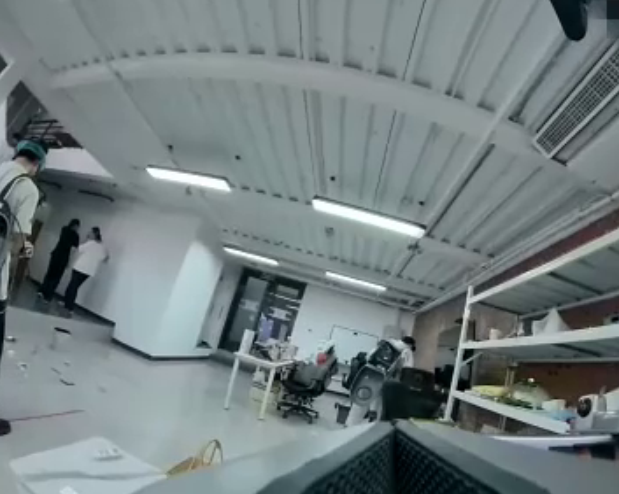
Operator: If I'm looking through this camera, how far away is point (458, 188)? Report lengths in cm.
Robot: Maybe 231.4 cm.
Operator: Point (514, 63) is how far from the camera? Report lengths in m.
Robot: Approximately 1.146 m.
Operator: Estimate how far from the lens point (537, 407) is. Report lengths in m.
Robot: 1.027 m.
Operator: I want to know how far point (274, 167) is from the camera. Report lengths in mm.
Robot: Close to 3211 mm.
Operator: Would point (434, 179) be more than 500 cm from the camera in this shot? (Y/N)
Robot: N
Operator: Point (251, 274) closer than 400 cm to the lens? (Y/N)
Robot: N
